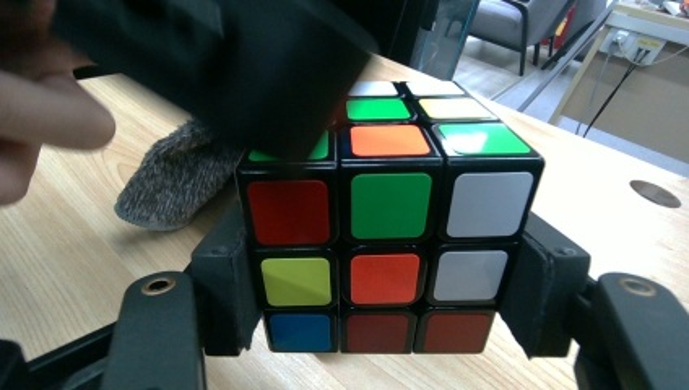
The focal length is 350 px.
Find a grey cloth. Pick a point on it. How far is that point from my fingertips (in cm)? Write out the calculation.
Where the fingertips would meet: pixel (371, 215), depth ≈ 11.2 cm
Grey cloth: pixel (174, 177), depth ≈ 21.9 cm
Ahead = object depth − fingertip depth = 21.9 − 11.2 = 10.7 cm
Right of the fingertips ≈ -11.4 cm
Down from the fingertips ≈ -1.7 cm
Straight-line distance = √(ahead² + right² + down²) = √(10.7² + (-11.4)² + (-1.7)²) = 15.7 cm
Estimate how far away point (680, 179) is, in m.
0.426
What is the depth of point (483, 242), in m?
0.077
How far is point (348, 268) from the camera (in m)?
0.080
